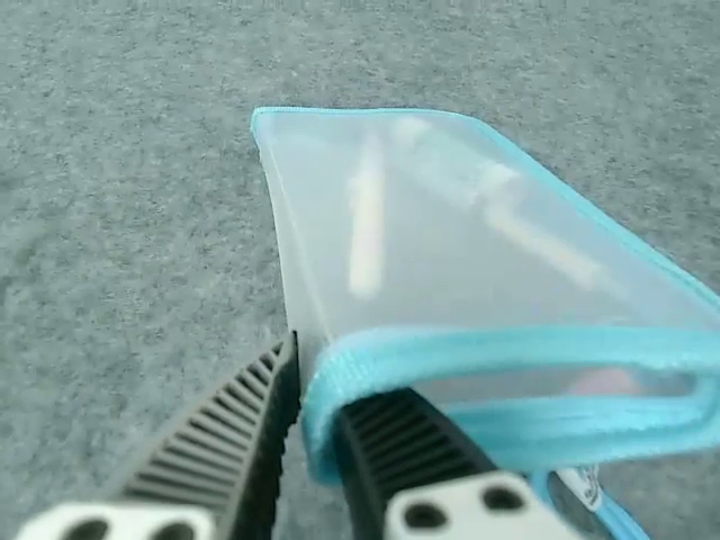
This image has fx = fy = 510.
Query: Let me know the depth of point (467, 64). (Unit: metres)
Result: 0.296m
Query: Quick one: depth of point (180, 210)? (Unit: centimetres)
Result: 23.8cm
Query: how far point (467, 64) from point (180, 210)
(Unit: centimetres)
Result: 18.2cm
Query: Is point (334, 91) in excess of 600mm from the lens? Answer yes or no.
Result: no
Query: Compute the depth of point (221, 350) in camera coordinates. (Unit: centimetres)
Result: 20.6cm
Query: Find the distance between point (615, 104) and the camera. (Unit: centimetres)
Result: 27.9cm
